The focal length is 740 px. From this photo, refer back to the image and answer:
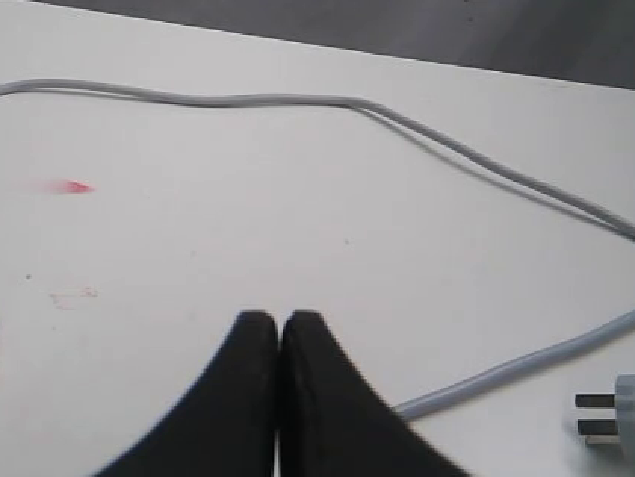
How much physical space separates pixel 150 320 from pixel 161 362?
0.101ft

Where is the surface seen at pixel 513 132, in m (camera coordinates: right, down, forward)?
(0.155, -0.084, 0.601)

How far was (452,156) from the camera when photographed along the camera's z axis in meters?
0.557

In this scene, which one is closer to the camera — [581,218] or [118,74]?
[581,218]

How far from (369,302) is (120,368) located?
0.138m

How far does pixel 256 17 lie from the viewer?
1158 mm

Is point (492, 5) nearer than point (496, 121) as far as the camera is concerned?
No

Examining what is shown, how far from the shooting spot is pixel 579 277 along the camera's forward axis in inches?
17.79

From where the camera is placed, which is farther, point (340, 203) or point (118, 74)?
point (118, 74)

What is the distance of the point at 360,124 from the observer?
0.583 meters

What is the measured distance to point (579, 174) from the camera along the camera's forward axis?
55.4 centimetres

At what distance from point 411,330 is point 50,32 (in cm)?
46.9

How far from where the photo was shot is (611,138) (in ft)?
1.999

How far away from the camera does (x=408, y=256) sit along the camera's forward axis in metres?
0.449

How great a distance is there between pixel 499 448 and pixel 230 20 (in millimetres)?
957

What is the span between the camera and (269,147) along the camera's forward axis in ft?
1.767

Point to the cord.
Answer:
(517,177)

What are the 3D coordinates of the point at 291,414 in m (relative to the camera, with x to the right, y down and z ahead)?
(-0.003, 0.023, 0.098)
